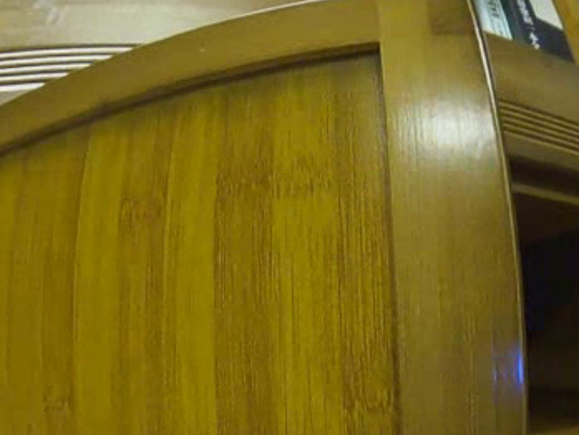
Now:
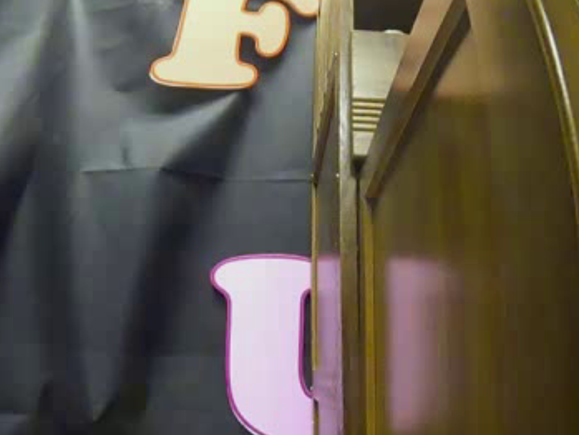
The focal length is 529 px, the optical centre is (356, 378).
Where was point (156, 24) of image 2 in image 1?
out of view
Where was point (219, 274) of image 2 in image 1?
out of view
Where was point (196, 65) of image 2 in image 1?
out of view
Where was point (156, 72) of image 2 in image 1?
out of view
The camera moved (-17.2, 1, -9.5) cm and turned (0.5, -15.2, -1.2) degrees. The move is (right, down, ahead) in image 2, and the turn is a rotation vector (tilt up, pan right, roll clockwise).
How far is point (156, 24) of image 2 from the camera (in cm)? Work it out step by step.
Match in image 1: out of view, so can't triangulate
Depth by eye ≈ 60.7 cm
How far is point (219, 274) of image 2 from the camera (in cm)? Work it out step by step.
Match in image 1: out of view, so can't triangulate
Depth by eye ≈ 68.5 cm
